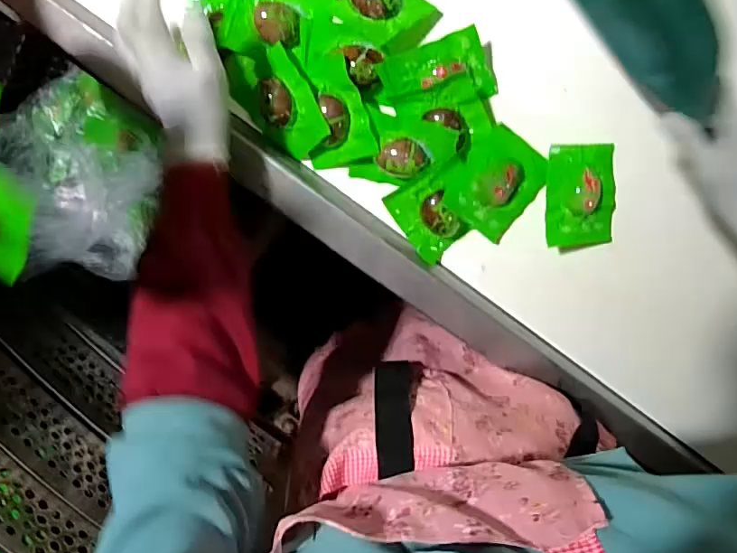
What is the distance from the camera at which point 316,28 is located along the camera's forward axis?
0.466 meters

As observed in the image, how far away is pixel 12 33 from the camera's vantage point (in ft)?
1.909

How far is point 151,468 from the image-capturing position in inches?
12.43

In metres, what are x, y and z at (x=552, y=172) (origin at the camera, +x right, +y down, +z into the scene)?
(0.168, -0.088, 0.476)

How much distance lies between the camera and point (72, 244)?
0.677 meters

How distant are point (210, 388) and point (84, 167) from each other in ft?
1.710

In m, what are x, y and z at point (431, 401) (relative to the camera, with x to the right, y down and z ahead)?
(0.056, 0.110, 0.476)

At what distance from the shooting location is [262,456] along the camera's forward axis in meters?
0.918

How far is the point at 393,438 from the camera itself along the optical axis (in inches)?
17.45

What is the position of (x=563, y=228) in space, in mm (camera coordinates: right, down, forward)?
(183, -39, 496)

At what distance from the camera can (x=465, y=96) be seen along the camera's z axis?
458 mm

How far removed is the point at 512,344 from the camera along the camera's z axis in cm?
54.1

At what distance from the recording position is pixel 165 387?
361 millimetres
